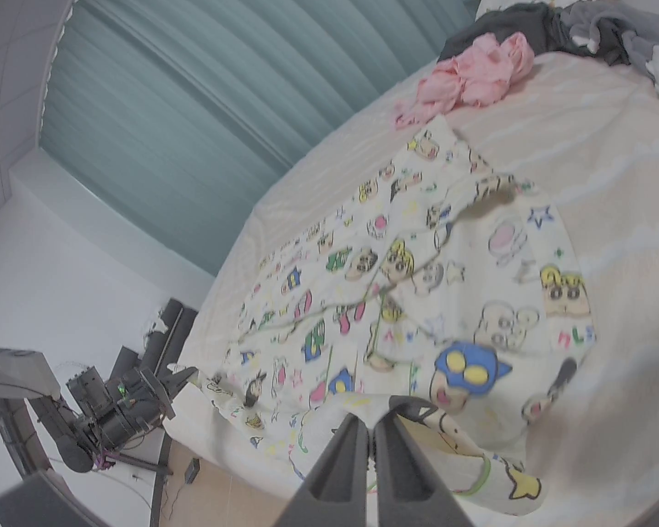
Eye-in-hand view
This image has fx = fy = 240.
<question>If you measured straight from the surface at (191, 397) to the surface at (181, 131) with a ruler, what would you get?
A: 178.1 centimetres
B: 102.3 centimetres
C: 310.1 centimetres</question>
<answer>A</answer>
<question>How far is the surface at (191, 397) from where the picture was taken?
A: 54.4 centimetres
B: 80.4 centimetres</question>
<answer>A</answer>
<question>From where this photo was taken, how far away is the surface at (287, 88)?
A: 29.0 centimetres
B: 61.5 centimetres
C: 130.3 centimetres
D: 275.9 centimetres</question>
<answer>C</answer>
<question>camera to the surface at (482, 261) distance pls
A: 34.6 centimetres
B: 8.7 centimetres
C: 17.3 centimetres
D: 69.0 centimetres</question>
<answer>C</answer>
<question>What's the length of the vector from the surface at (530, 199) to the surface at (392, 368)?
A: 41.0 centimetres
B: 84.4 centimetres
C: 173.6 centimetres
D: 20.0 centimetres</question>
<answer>D</answer>
